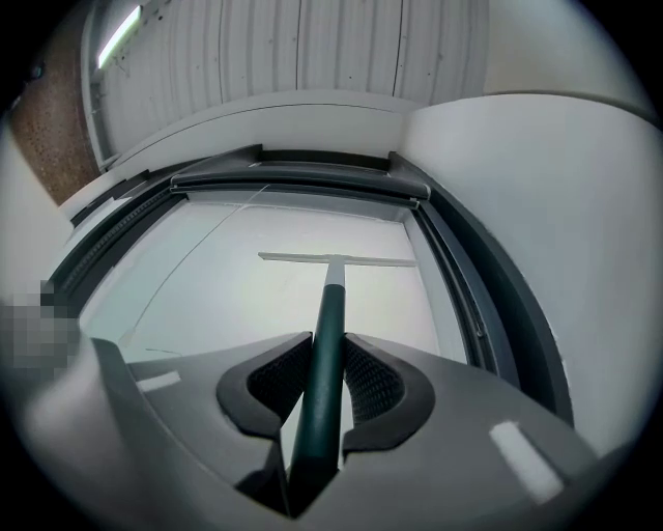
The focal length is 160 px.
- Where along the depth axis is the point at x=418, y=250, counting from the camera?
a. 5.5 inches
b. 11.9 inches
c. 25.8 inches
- b
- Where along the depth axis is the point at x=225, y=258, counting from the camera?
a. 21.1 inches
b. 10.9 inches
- b
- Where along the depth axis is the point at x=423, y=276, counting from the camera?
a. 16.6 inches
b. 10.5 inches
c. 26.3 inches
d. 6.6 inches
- b
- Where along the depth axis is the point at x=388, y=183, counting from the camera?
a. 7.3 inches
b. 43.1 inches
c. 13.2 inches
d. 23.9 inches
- c
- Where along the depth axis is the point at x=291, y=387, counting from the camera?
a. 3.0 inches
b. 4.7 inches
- a
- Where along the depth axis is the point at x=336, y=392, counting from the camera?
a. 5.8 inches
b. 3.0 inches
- b
